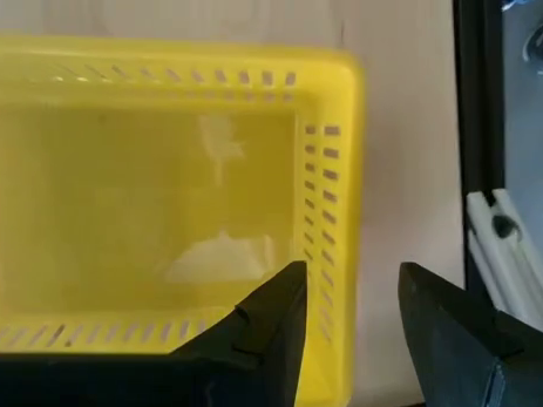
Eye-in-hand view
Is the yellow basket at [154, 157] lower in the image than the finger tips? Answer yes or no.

no

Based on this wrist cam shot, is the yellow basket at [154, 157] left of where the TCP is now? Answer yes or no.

yes

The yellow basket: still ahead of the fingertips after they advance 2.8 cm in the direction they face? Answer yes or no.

yes

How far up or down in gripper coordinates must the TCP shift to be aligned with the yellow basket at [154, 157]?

2.4 cm up

